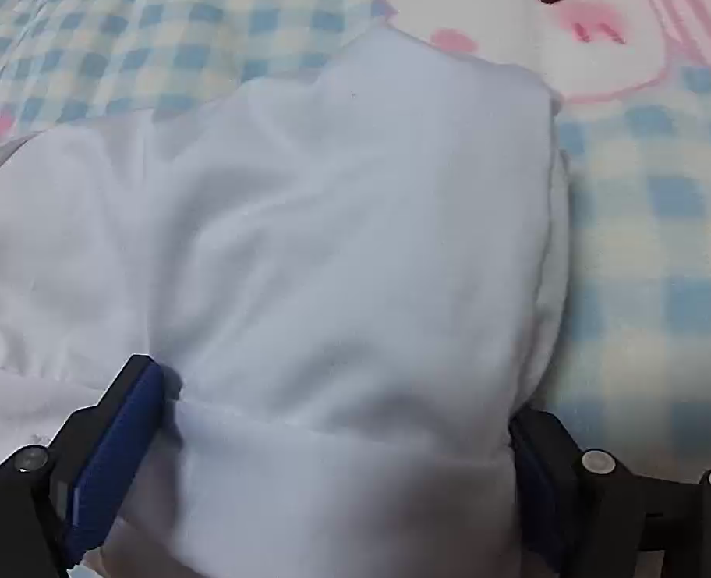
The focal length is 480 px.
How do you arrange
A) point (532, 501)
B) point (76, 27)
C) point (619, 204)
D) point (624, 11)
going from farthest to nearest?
point (76, 27), point (624, 11), point (619, 204), point (532, 501)

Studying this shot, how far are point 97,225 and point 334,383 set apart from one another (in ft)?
0.287

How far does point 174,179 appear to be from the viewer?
110 mm

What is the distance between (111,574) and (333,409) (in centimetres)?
6.7

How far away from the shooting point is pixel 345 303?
90 mm

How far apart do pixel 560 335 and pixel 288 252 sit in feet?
0.206

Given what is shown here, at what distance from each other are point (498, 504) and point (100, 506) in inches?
2.83

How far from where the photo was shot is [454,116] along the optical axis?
0.095 meters

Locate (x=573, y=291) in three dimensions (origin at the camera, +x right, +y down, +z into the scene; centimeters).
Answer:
(5.0, 0.2, 10.3)

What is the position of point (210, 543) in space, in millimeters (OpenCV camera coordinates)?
(-28, 52, 84)

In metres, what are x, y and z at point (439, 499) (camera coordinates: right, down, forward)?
(0.016, 0.038, 0.080)

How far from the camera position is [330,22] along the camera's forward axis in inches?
6.51

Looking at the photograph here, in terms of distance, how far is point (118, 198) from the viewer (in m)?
0.123

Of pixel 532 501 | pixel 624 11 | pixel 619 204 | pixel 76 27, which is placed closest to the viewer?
pixel 532 501

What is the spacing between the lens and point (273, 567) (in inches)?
3.09

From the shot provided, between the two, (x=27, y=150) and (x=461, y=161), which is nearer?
(x=461, y=161)

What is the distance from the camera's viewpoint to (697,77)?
11.8 cm

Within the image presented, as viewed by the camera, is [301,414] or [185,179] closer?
[301,414]

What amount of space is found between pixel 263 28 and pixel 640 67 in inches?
5.69

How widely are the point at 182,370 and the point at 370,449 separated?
4.8 cm

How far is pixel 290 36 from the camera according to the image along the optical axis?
0.546ft

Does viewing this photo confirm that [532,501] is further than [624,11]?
No

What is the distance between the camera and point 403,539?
78 mm
